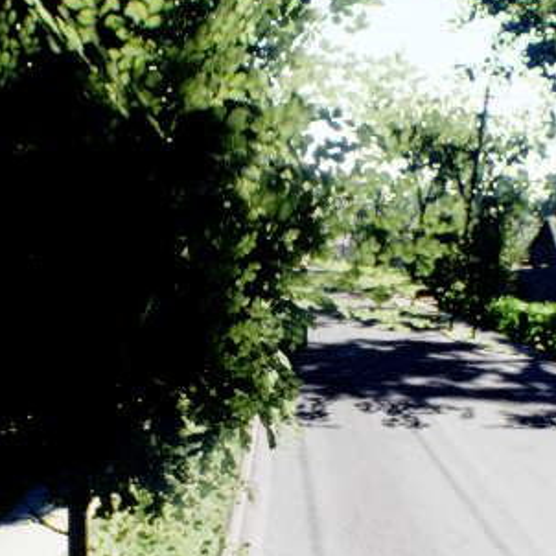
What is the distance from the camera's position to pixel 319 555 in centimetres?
741

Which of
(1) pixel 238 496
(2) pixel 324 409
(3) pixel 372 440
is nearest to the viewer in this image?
(1) pixel 238 496

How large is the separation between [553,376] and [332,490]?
14.8m

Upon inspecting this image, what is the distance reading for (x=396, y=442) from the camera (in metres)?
12.5

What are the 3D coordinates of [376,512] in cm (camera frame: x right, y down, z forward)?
(158, 375, 886)

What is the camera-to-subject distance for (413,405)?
51.6 ft

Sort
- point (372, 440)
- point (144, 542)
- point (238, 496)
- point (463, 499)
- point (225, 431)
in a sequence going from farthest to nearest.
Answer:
point (372, 440), point (463, 499), point (238, 496), point (144, 542), point (225, 431)

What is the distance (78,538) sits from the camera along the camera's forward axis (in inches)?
169

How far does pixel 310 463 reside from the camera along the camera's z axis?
10833mm

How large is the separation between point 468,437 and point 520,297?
150ft

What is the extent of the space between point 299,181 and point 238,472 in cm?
780

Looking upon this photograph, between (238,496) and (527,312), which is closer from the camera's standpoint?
(238,496)

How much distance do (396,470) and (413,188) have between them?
339 inches

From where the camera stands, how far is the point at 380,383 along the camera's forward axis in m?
18.1

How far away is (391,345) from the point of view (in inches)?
1023

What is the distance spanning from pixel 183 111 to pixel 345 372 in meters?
17.1

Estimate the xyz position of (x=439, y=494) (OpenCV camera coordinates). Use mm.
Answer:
(2824, 3798, 9802)

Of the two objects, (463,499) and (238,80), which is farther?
(463,499)

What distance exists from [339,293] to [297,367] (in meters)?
33.9

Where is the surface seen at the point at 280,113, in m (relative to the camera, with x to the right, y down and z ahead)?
(0.01, -0.77, 3.08)

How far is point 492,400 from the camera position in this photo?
17078 millimetres

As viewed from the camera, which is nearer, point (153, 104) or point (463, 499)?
point (153, 104)

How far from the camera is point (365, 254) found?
3379mm
